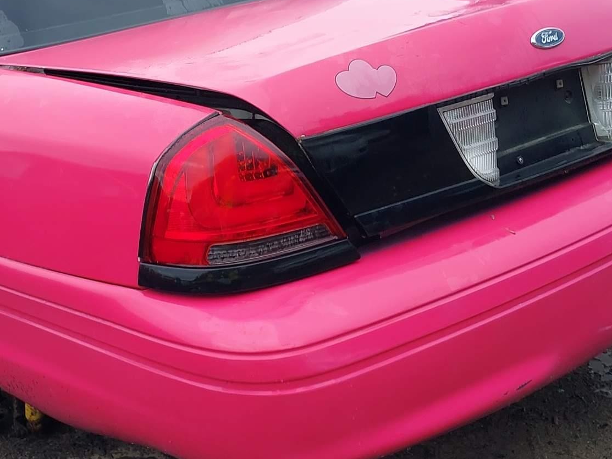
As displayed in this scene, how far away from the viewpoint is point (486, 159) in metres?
2.06

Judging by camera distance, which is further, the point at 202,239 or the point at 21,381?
the point at 21,381

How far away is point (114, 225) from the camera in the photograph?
1879 mm

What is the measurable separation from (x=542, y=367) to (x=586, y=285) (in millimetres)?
181

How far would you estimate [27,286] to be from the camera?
6.77 feet

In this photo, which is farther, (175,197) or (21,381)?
(21,381)

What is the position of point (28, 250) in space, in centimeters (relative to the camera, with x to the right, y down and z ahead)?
(-55, 4, 204)

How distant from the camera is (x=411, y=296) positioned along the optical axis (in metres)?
1.86

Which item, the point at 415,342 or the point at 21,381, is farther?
the point at 21,381

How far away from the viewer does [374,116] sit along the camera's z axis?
188 cm

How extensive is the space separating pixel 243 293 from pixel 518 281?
515 mm

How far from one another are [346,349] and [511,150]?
1.89 ft

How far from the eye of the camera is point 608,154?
7.56ft

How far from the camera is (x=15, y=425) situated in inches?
111

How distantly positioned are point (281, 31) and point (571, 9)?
60 cm

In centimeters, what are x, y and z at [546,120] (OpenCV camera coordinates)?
(48, -22, 216)

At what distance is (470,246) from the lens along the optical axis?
1980mm

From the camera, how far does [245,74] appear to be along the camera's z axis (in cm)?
188

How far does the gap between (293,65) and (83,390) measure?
0.76 m

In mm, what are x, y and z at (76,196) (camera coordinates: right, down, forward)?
(-429, -61, 1926)

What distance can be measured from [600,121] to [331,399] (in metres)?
0.91
